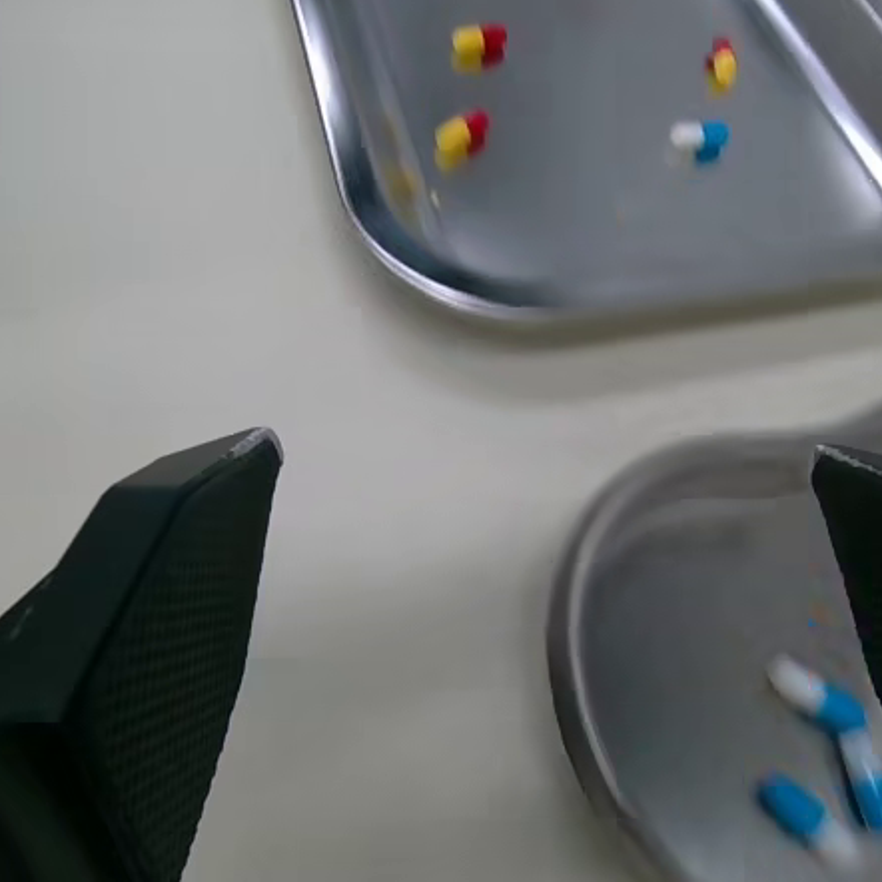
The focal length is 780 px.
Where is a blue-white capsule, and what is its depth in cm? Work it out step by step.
Position in the image: (837, 711)
Edge pixels: (769, 671), (863, 727)
Apparent size = √((863 − 769)² + (727 − 671)²) = 109 px
Actual size ≈ 2.2 cm
Distance = focal length × actual size / apparent size = 780 × 2.2 / 109 = 15.7 cm
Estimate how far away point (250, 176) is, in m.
0.214
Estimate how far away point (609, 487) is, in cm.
17.9
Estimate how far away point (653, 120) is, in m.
0.256
